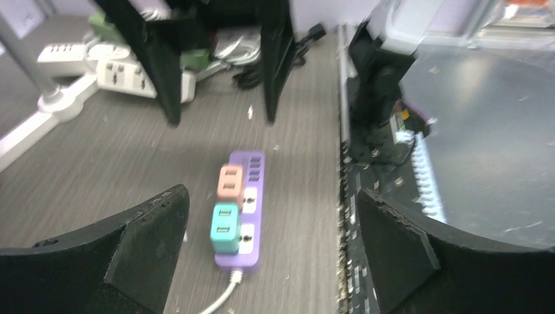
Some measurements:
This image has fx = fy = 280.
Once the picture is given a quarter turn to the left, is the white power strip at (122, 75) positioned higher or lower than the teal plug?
Lower.
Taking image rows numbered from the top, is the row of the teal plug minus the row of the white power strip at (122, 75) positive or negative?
Positive.
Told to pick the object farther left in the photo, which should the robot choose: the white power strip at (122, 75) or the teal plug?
The white power strip.
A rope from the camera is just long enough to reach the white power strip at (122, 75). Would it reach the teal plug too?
Yes.
